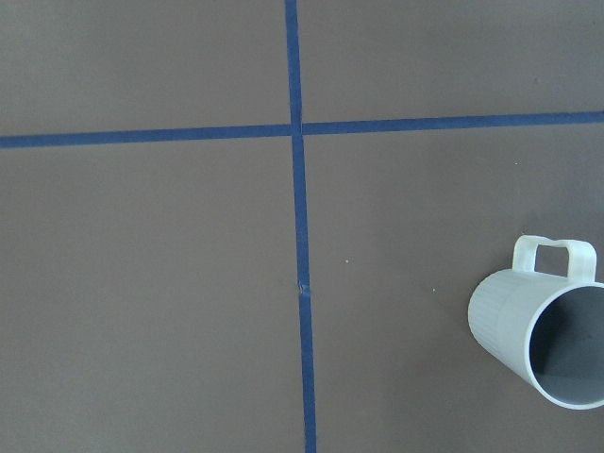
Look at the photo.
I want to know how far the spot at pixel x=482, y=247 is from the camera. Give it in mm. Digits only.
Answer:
372
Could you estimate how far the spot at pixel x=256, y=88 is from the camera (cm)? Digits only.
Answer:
35.8
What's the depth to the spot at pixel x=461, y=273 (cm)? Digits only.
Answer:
37.1
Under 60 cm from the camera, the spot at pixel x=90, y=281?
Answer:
yes
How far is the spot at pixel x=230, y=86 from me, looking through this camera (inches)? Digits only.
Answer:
14.1
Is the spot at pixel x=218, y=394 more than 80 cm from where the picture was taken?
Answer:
no
